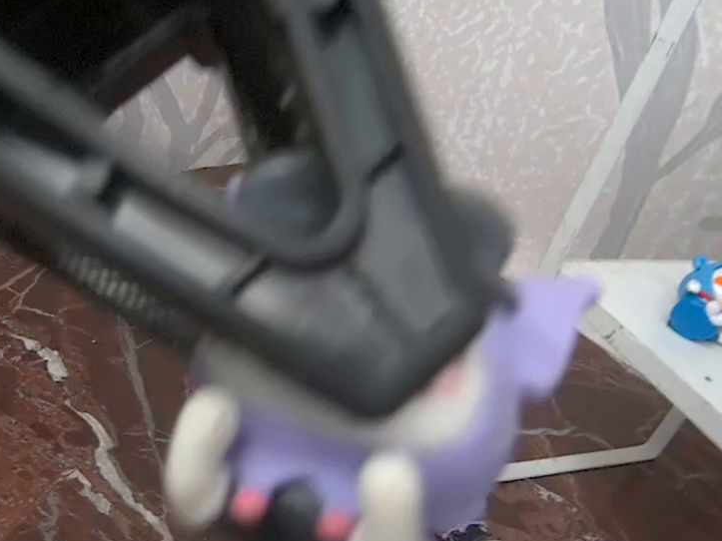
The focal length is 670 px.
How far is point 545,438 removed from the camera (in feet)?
1.754

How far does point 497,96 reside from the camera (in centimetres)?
75.9

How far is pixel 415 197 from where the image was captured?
0.063 meters

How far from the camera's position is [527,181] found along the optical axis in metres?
0.756

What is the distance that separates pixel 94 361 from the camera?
0.439 meters

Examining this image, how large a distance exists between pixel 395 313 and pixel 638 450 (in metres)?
0.550

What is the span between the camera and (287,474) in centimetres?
7.3

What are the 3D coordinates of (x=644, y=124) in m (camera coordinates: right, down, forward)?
(0.252, -0.124, 0.677)

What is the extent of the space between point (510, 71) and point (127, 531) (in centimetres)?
58.5

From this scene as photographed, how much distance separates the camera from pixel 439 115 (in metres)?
0.804

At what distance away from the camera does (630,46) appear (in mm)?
674

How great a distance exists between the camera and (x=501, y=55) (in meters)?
0.750

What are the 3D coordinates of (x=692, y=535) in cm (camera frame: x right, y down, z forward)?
(22.1, 17.2, 50.1)

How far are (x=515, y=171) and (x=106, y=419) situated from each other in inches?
20.27

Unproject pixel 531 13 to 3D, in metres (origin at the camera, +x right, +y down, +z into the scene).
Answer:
(0.162, -0.239, 0.722)
